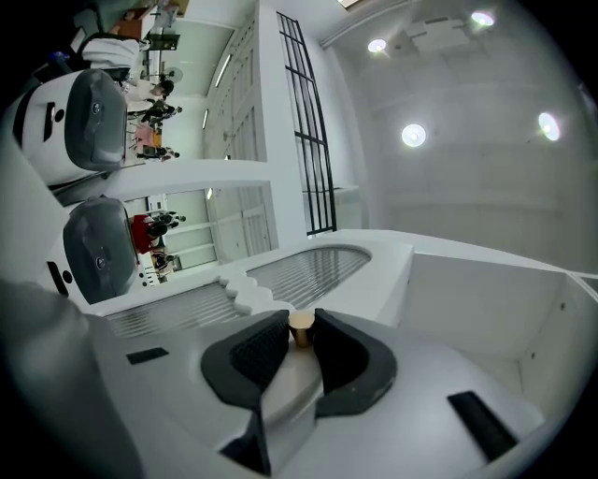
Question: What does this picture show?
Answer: A fisheye view, turned on its side, shows a gripper with black fingers at a small tan or brass-coloured piece on a white surface, with rounded white and dark grey machines and people in a bright room beyond.

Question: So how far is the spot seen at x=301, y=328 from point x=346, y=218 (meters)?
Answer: 4.00 meters.

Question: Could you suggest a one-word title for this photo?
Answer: Workshop

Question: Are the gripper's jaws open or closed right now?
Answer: The jaws are nearly closed, with a small gap between their tips.

